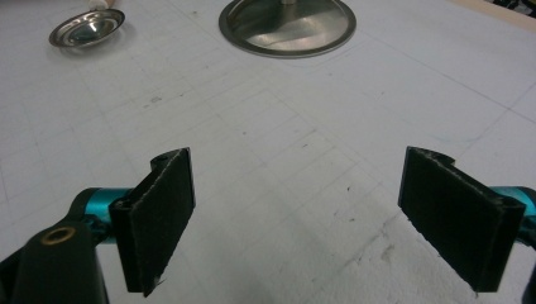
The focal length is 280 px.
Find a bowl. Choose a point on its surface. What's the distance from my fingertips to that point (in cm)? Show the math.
Where the fingertips would meet: at (289, 167), depth ≈ 11.2 cm
Bowl: at (87, 25), depth ≈ 28.6 cm
Forward = object depth - fingertip depth = 28.6 - 11.2 = 17.4 cm
Right of the fingertips ≈ -19.7 cm
Down from the fingertips ≈ -13.8 cm
Distance = √(forward² + right² + down²) = √(17.4² + (-19.7)² + (-13.8)²) = 29.7 cm
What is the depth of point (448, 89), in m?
0.227
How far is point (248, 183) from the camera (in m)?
0.176
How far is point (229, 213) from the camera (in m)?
0.163
